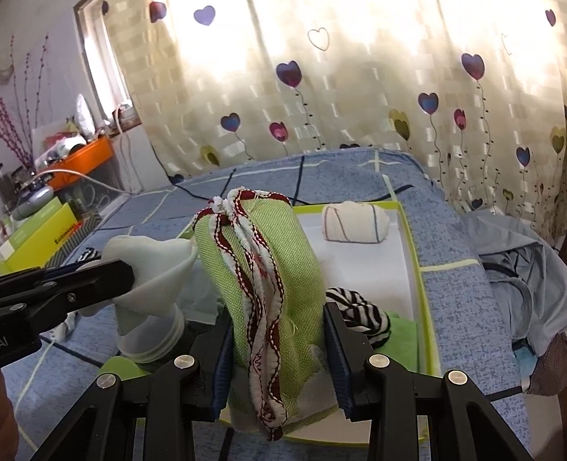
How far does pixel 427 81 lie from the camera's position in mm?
416

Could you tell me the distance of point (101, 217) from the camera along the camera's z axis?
0.65 metres

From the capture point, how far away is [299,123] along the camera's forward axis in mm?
592

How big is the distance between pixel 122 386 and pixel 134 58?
672 mm

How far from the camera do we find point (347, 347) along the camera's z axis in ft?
0.27

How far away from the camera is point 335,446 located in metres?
0.14

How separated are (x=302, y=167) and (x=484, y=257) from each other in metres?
0.46

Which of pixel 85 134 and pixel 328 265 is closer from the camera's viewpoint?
pixel 328 265

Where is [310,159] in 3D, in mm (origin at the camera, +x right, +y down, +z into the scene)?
(60, -155, 566)

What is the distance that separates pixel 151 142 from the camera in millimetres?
634

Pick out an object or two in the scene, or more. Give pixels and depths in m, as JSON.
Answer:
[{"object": "white roll", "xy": [355, 221], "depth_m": 0.298}, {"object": "striped sock", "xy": [360, 311], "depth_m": 0.197}, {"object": "folded green cloth", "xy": [275, 268], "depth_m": 0.100}]

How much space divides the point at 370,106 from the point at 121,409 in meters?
0.62

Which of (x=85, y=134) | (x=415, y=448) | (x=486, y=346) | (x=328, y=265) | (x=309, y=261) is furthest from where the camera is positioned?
(x=85, y=134)

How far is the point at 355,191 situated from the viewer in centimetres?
42.3

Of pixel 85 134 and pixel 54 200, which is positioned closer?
pixel 54 200

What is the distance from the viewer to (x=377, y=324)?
19.2 centimetres

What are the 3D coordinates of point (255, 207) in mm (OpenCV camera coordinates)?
(-13, -11, 125)

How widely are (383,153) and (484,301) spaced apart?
38.5cm
